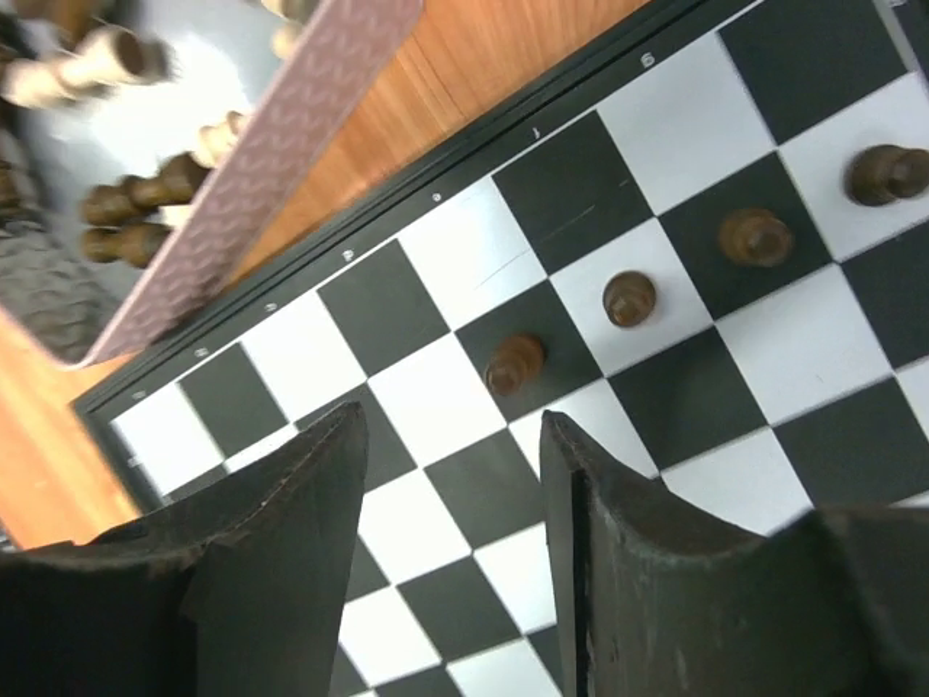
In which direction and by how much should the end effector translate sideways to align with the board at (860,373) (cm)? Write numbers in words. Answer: Eleven centimetres to the right.
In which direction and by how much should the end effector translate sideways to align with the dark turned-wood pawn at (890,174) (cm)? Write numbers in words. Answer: Ten centimetres to the right.
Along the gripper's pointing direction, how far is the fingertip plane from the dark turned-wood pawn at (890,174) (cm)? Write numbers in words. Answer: Four centimetres.
